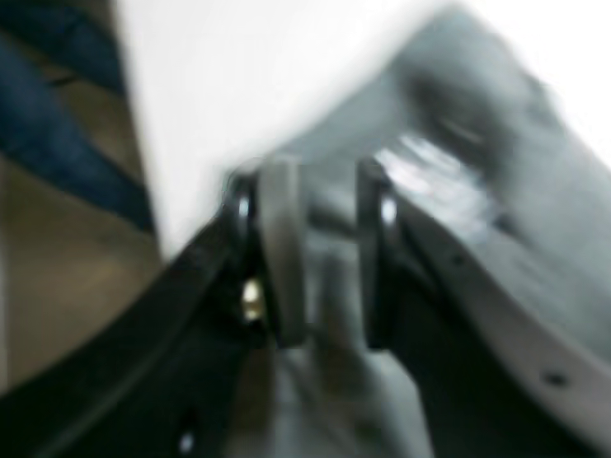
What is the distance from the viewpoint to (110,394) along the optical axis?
5.6 centimetres

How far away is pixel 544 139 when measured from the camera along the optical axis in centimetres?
14.5

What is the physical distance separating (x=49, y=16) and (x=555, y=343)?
3.277 ft

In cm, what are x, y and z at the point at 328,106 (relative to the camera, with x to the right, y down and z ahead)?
(1.1, -5.5, 20.2)

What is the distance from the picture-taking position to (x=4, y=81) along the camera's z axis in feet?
2.337

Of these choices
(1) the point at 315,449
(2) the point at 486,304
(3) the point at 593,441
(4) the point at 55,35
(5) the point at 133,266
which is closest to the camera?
(3) the point at 593,441

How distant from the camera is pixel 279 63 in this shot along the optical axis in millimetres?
222

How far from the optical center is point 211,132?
22.8cm

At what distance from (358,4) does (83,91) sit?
4.603 feet

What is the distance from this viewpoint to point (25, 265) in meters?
1.353

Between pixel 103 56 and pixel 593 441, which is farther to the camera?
pixel 103 56

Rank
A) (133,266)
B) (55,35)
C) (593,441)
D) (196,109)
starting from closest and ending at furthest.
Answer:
(593,441), (196,109), (55,35), (133,266)

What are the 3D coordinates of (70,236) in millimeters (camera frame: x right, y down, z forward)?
(-661, 22, 1312)

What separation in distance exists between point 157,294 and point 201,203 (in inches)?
5.74

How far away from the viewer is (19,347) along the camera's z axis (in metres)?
1.289

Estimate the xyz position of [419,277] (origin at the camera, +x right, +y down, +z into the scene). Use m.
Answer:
(0.020, 0.009, 0.080)

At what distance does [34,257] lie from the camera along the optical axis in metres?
1.348

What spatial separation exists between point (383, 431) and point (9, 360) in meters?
1.442

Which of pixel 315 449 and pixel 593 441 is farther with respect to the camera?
pixel 315 449

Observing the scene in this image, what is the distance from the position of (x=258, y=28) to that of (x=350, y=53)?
5.7 centimetres

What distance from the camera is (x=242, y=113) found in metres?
0.223

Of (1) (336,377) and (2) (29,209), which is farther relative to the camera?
(2) (29,209)

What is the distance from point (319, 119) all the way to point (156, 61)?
0.383 feet
